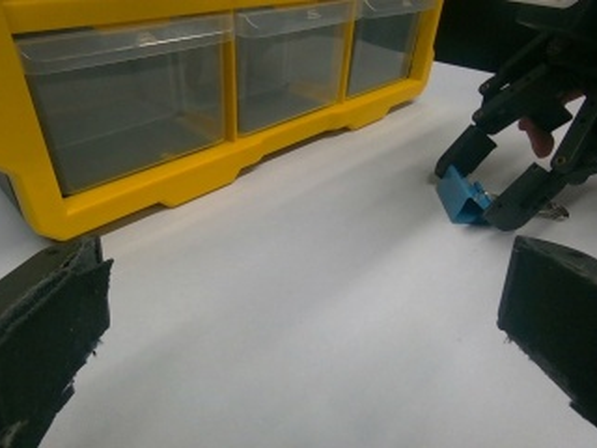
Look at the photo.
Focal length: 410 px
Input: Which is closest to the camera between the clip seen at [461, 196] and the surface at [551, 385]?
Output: the surface at [551, 385]
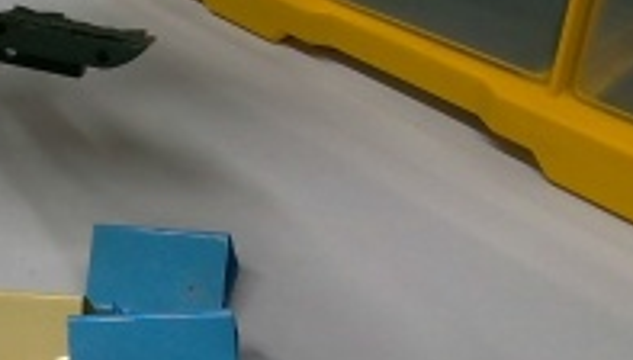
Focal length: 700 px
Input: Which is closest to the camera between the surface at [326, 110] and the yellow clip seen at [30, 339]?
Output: the yellow clip seen at [30, 339]
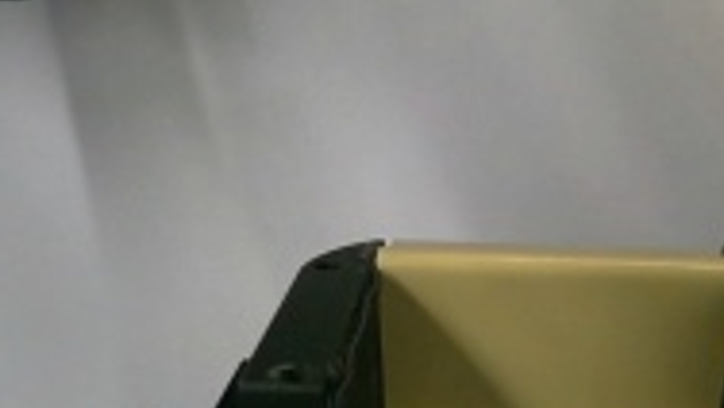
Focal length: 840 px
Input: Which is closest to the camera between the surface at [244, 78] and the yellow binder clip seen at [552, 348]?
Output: the yellow binder clip seen at [552, 348]
